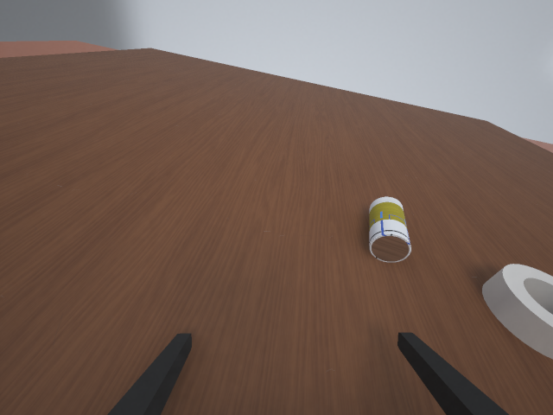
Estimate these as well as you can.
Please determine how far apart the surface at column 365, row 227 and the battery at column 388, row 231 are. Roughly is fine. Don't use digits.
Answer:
Four centimetres.
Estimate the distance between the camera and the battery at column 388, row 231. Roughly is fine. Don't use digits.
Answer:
Sixteen centimetres.
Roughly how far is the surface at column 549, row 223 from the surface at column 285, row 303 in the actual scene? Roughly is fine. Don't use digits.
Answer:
Thirty-three centimetres.
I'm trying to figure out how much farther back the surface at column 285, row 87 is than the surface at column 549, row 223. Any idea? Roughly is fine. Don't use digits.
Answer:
Thirty-six centimetres.
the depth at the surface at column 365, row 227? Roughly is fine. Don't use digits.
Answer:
Twenty centimetres.
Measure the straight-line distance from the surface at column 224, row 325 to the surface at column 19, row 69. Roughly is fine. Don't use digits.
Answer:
Fifty-three centimetres.
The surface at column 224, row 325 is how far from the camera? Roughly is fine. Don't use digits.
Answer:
Eleven centimetres.
